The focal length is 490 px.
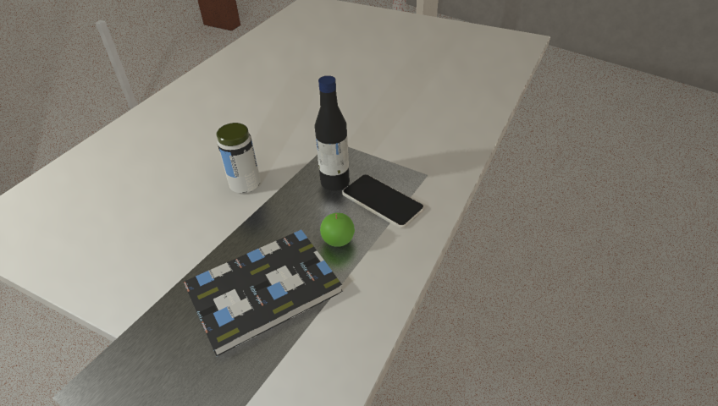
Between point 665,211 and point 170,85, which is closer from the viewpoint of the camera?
point 170,85

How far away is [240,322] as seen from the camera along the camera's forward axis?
74.1cm

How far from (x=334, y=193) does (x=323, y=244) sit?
0.455ft

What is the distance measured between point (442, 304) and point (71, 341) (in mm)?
1325

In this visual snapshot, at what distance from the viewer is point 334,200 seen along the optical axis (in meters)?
0.961

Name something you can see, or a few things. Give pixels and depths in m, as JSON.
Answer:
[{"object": "book", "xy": [261, 290], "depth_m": 0.784}, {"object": "phone", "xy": [383, 200], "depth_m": 0.945}, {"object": "bottle", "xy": [331, 138], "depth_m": 0.895}, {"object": "jar", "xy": [238, 157], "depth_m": 0.917}]

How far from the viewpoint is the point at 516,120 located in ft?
8.672

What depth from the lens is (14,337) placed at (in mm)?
1740

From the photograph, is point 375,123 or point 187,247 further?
point 375,123

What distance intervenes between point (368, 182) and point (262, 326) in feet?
1.227

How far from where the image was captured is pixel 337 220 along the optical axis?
2.764ft

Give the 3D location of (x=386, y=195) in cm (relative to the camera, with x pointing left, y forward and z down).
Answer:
(-5.4, 95.5, -1.4)

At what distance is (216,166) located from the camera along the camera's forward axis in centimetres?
105.1

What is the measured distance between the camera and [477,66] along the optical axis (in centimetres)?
134.2

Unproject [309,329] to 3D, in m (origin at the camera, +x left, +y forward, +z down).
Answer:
(0.076, 0.751, 0.194)

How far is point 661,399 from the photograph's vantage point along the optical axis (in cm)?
151.5

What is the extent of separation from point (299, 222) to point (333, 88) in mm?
255

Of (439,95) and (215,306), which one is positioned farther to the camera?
(439,95)
